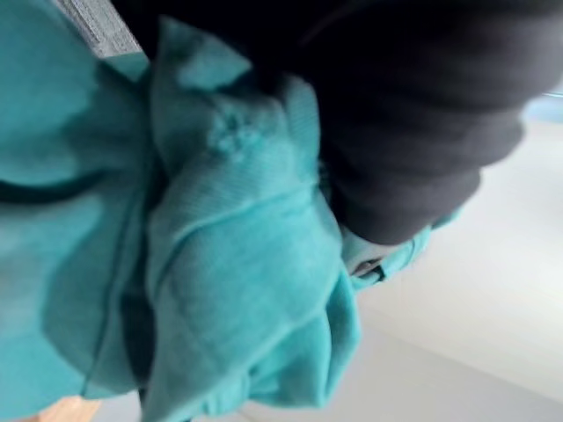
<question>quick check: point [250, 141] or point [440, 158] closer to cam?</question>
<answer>Point [250, 141].</answer>
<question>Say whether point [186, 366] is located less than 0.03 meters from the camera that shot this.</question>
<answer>No.</answer>
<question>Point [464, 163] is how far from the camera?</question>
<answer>0.074 meters.</answer>
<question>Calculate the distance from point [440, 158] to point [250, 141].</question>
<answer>0.057 meters.</answer>
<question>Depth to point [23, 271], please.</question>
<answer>0.069 meters.</answer>
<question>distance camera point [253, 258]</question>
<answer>0.057 meters.</answer>
